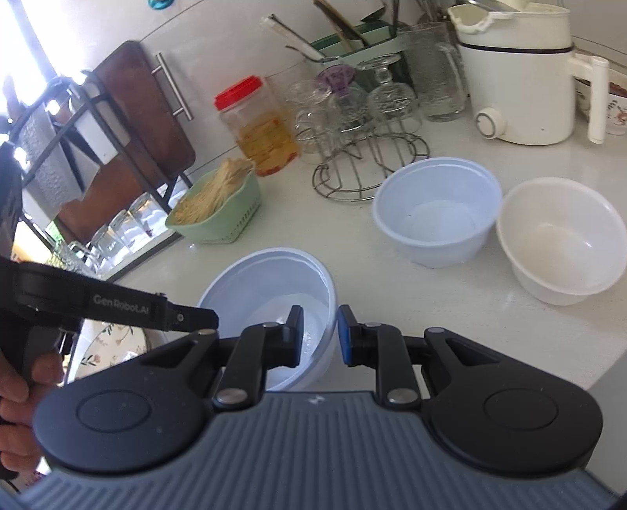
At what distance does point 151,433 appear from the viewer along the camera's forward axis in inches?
1.50

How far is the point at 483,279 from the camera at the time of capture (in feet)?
0.695

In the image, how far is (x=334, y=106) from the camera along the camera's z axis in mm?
350

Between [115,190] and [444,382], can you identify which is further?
[115,190]

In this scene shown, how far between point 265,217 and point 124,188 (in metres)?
0.323

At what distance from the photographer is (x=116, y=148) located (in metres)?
0.349

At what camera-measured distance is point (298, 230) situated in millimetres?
357

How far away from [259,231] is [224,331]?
0.690 ft

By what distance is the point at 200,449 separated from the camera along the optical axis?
0.123 ft

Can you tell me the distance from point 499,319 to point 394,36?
479 millimetres

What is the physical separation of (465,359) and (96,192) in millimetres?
642

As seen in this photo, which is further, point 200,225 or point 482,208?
point 200,225

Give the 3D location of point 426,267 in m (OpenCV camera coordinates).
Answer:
(0.097, 0.024, 0.246)

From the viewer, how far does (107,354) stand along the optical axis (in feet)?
0.957

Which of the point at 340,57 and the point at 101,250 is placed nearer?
the point at 340,57

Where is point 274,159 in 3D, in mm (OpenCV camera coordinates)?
(-76, -143, 495)

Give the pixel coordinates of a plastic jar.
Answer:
(259, 130)

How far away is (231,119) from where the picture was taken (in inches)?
17.46
